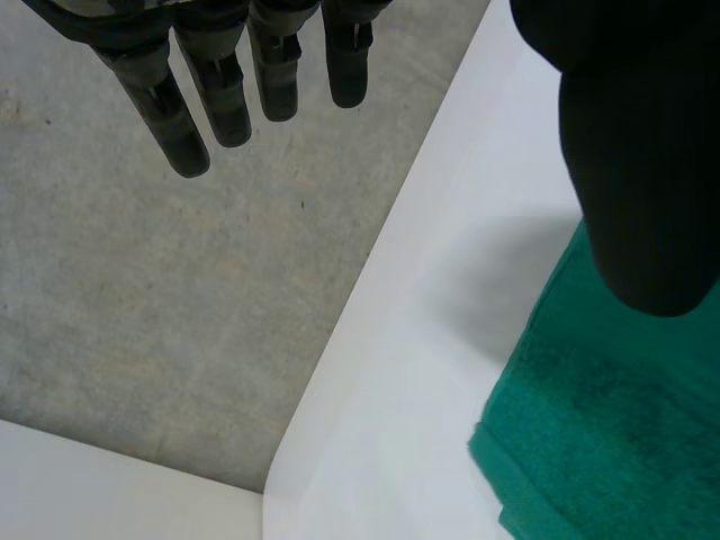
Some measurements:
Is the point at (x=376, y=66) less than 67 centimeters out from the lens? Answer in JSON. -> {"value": true}
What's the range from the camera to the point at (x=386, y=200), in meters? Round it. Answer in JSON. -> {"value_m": 0.55}
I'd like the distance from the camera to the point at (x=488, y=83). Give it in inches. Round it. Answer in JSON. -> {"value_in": 16}
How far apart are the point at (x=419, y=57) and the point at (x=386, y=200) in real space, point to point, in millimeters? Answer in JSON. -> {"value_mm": 173}
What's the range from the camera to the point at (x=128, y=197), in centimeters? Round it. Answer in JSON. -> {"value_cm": 48}
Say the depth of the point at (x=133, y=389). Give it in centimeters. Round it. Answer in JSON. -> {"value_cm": 52}
